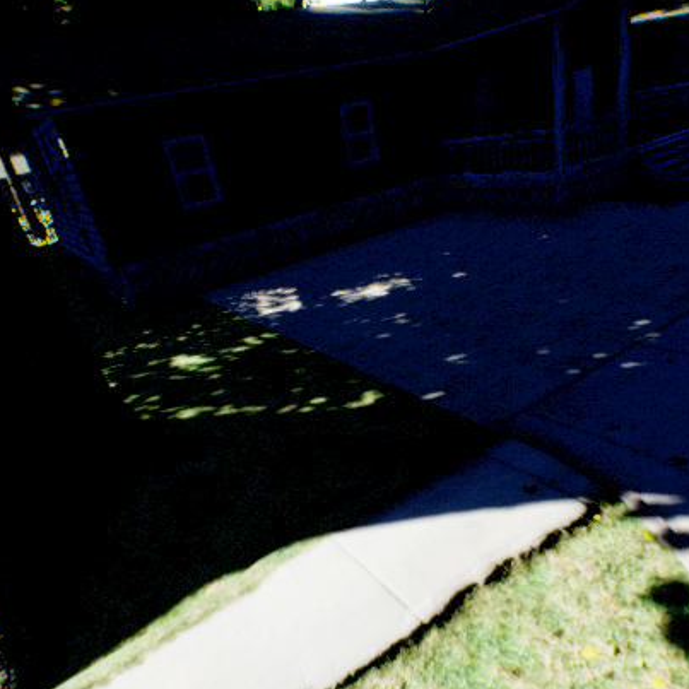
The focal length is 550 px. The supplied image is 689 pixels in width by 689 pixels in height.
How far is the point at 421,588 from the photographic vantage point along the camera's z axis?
3.87m

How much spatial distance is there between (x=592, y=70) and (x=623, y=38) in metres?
7.51

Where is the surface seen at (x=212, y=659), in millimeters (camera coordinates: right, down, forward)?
(-918, 2218, 3704)

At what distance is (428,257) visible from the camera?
13069 mm

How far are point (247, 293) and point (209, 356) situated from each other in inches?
152

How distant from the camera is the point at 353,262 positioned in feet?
46.2

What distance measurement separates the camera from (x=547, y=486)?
4.61 meters

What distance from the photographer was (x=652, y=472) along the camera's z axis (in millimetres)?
4554

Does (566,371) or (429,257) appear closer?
(566,371)

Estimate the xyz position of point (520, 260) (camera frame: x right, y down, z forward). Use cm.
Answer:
(366, -169, 1132)

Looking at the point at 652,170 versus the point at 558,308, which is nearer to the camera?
the point at 558,308

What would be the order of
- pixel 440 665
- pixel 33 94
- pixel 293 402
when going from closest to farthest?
pixel 440 665 < pixel 293 402 < pixel 33 94

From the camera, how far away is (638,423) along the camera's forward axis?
5245 millimetres

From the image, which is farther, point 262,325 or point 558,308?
point 262,325

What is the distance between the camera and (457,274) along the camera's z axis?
37.2 ft

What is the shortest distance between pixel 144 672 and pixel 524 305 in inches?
293

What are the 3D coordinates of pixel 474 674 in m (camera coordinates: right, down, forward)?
(0.81, 2.04, 3.17)

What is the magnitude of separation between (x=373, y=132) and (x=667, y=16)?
18.1m

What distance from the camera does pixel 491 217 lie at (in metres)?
15.7

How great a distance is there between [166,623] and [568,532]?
3214mm

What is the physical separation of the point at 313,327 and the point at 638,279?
5.60m

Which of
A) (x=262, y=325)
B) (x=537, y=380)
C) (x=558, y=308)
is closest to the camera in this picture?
(x=537, y=380)

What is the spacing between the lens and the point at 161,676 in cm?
366
